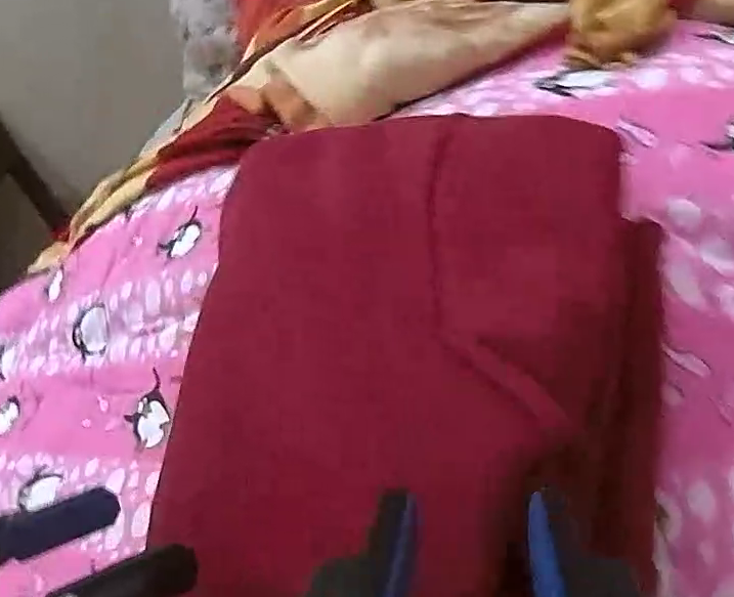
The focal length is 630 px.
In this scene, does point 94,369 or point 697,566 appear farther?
point 94,369

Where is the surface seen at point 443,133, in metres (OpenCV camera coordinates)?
(0.030, -0.068, 0.253)

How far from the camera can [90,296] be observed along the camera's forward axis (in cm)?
48.3

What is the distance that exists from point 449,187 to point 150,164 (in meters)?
0.385

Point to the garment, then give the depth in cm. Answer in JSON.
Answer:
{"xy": [393, 313], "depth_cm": 21.8}

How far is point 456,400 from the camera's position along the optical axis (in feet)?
0.617

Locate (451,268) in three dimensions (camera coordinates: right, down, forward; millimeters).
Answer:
(29, -10, 215)

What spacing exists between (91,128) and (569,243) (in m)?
1.748

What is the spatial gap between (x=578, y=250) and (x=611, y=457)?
2.72 inches

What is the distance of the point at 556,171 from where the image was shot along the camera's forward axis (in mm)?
220

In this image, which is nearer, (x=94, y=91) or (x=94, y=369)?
(x=94, y=369)

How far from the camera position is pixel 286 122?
420 mm

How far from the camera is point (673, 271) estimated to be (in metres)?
0.242

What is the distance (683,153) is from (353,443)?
207 millimetres

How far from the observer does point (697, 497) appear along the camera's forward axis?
0.599ft

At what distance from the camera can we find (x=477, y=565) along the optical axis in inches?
6.26

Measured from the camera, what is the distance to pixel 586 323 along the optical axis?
0.186 meters

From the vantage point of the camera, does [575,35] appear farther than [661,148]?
Yes
